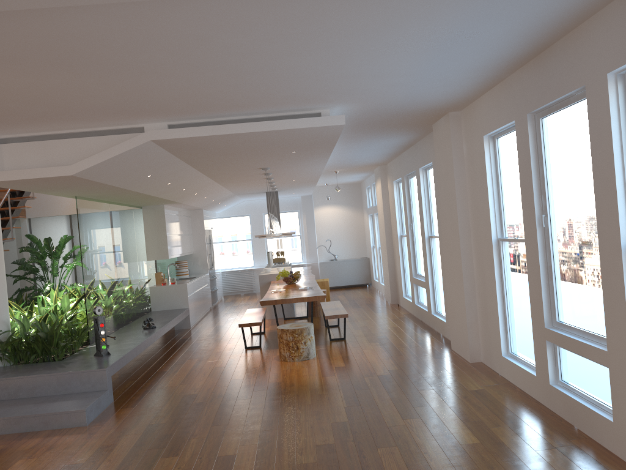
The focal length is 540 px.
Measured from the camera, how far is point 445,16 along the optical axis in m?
3.04

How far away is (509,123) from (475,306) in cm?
211

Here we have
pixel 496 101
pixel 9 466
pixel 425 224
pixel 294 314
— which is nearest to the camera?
pixel 9 466

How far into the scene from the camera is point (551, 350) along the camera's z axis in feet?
14.0

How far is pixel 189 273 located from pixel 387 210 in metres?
4.61

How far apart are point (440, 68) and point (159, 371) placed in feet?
15.9

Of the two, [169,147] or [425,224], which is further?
[425,224]

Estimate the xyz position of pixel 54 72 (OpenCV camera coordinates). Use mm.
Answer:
(-1626, -1022, 3413)

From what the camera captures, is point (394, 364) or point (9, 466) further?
point (394, 364)

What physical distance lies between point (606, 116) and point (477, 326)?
3.14 m

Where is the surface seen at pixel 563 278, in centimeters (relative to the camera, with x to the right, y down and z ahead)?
(187, 32, 405)

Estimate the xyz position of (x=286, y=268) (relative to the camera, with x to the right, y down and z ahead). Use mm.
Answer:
(-544, 694, 11090)

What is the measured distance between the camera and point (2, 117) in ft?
14.5

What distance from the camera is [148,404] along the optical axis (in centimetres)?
538

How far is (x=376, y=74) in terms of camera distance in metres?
4.10

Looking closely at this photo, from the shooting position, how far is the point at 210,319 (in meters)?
10.7

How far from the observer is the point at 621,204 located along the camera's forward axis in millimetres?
3164

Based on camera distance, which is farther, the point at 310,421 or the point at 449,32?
the point at 310,421

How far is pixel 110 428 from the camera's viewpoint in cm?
477

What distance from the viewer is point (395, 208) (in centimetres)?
994

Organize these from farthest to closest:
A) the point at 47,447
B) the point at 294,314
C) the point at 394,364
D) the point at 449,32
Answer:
the point at 294,314 > the point at 394,364 > the point at 47,447 > the point at 449,32

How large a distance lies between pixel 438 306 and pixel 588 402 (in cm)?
403

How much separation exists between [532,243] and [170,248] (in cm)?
715
